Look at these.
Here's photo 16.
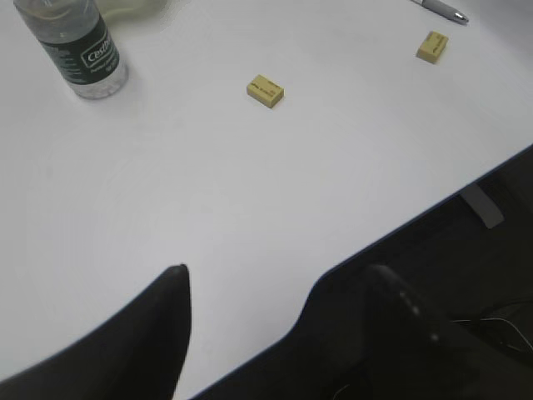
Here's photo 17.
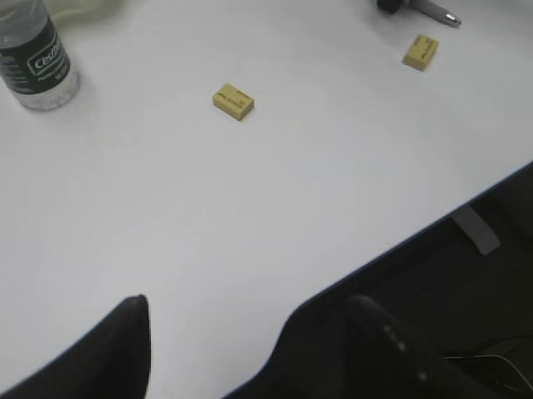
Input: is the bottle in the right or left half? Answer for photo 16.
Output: left
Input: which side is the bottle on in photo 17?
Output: left
